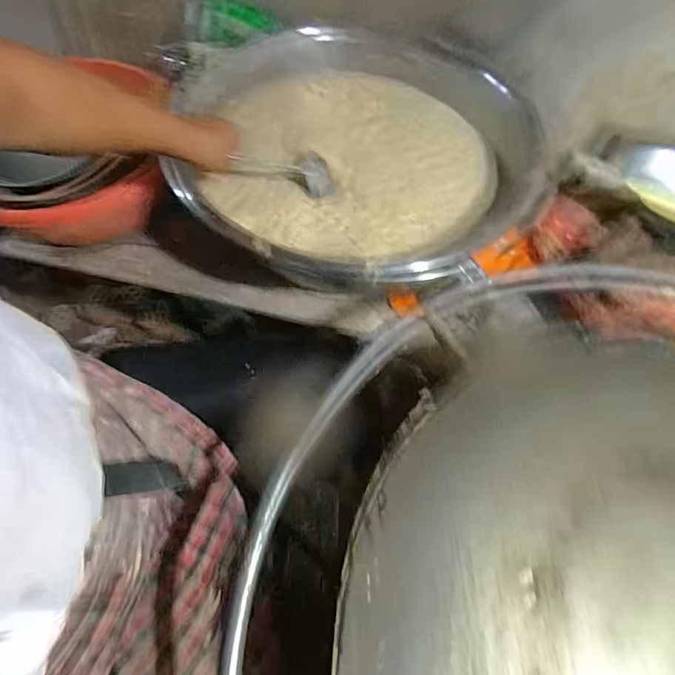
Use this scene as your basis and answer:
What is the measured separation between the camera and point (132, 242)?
2.568 feet

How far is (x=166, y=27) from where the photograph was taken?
984 millimetres

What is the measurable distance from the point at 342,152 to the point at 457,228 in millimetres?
248

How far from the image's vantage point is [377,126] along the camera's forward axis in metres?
0.825

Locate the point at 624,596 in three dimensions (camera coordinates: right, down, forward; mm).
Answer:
(234, 212, 360)

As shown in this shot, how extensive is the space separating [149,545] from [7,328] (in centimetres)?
27.0

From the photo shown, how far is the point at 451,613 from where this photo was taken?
1.141 feet

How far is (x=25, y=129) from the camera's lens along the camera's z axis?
1.211ft

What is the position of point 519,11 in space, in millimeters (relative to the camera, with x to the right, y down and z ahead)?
(303, -544, 734)

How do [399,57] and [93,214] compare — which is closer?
[93,214]

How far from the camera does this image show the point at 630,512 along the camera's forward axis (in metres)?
0.394

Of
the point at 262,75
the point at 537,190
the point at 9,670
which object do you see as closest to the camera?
the point at 9,670

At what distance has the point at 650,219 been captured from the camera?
69.3 cm

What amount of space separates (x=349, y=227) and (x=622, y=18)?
1.794ft

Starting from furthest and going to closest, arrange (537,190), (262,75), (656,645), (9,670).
(262,75)
(537,190)
(656,645)
(9,670)

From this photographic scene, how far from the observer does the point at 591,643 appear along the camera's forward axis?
34.1 cm

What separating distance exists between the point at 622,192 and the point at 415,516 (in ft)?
1.993

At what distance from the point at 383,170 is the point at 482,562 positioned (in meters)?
0.608

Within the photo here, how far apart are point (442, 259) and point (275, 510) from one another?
0.363 metres

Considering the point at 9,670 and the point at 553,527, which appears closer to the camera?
the point at 9,670

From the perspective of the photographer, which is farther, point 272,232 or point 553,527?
point 272,232

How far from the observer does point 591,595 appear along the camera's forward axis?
35.8 cm

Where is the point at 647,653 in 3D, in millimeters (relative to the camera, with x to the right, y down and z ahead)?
(239, 244, 339)
